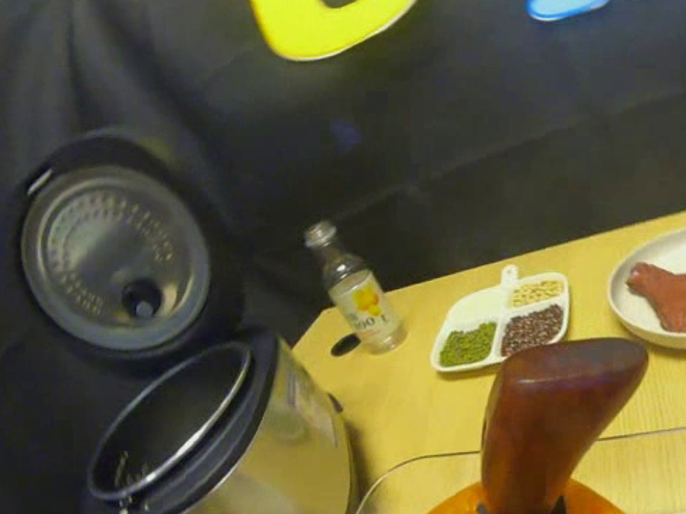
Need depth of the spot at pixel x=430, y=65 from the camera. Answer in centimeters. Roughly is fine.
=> 61 cm
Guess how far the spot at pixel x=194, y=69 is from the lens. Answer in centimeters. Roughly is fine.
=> 76 cm
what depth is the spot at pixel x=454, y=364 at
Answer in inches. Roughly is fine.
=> 19 in
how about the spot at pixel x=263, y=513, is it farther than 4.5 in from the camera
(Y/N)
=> Y
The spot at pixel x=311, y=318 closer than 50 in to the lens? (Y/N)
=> Y
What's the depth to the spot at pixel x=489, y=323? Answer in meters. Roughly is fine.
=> 0.51 m
